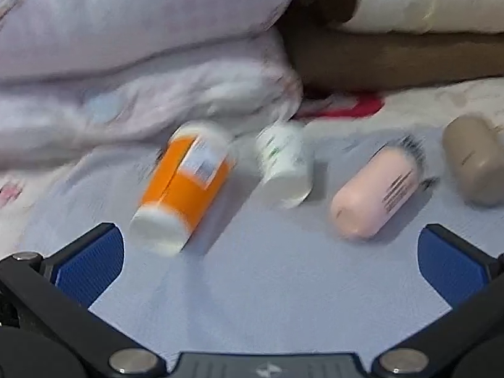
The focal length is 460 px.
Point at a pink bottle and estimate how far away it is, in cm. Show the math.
Location: (385, 183)
Endpoints: (360, 169), (398, 208)
Apparent size = √((398 - 360)² + (208 - 169)²) = 54 px
Actual size ≈ 6.0 cm
Depth = focal length × actual size / apparent size = 460 × 6.0 / 54 = 51.1 cm
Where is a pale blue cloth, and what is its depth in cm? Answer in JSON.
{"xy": [265, 280], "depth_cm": 44.1}
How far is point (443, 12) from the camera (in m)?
0.747
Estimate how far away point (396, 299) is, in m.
0.412
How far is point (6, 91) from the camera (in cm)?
58.1
